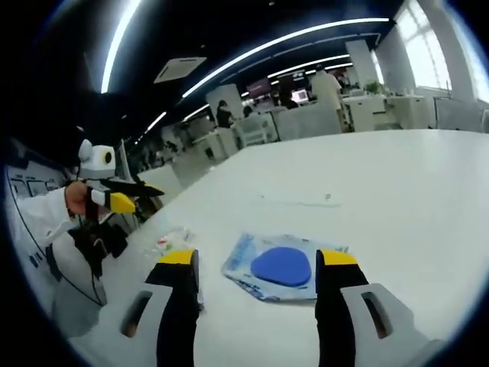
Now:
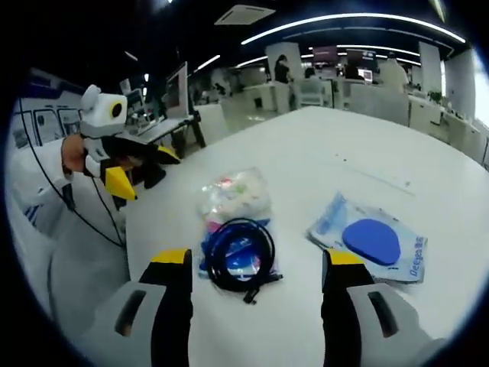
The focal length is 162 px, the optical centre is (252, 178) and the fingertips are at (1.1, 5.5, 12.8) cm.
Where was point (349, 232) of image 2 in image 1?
[256, 264]
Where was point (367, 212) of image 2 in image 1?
[274, 242]
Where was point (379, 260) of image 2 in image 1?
[286, 283]
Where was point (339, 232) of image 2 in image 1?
[248, 265]
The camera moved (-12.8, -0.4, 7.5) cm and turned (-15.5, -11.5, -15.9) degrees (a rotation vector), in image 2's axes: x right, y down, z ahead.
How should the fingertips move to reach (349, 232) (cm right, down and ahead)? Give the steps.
Same point in image 1: (256, 264)
Lens distortion: too large to triangulate
Estimated depth ~ 21.8 cm
Right of the camera ~ 15.6 cm
Down from the camera ~ 8.8 cm
Offset = (right, down, depth) - fingertips = (15.6, 8.8, 21.8) - (1.1, 5.5, 12.8) = (14.5, 3.3, 9.0) cm
Between the fingers? no
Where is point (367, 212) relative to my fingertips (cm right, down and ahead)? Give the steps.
Same point in image 1: (274, 242)
Lens distortion: too large to triangulate
Estimated depth ~ 23.4 cm
Right of the camera ~ 20.5 cm
Down from the camera ~ 6.2 cm
Offset = (right, down, depth) - fingertips = (20.5, 6.2, 23.4) - (1.1, 5.5, 12.8) = (19.4, 0.7, 10.6) cm
Between the fingers? no
